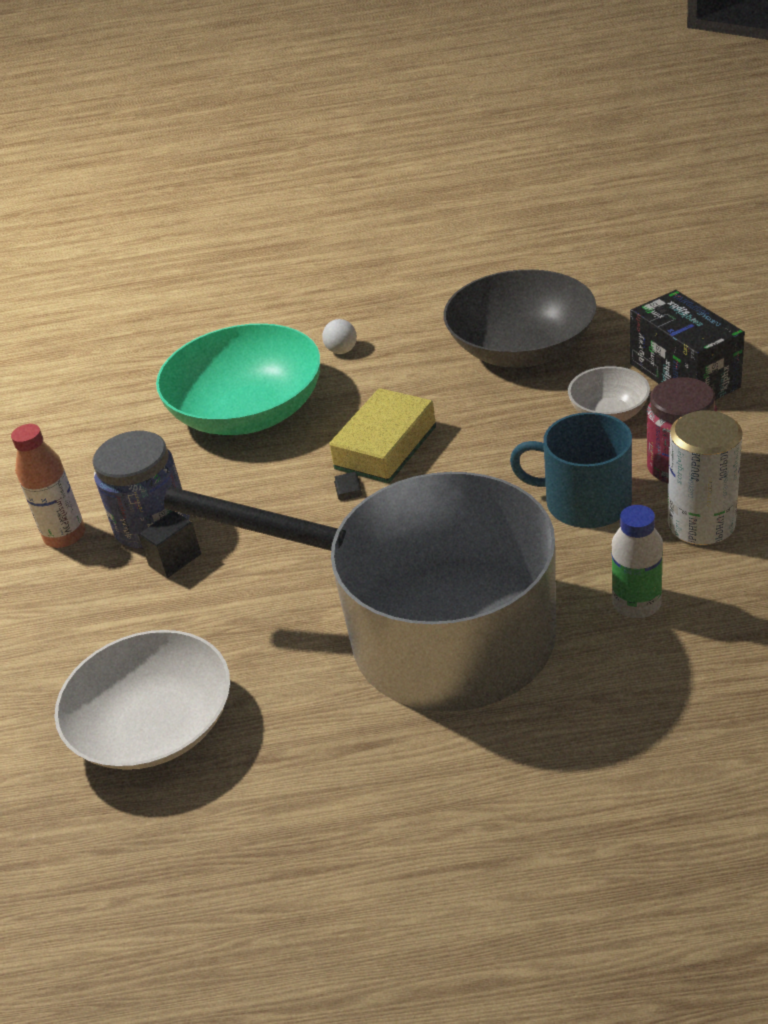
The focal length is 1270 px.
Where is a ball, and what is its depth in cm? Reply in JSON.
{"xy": [339, 336], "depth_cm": 156.3}
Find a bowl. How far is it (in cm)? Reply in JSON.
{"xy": [520, 316], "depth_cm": 159.0}
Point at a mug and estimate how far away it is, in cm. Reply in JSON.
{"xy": [583, 484], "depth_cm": 125.7}
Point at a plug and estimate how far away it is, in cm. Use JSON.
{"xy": [347, 486], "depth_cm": 137.7}
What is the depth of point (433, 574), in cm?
126.5
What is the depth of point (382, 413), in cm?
142.3
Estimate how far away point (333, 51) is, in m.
2.368
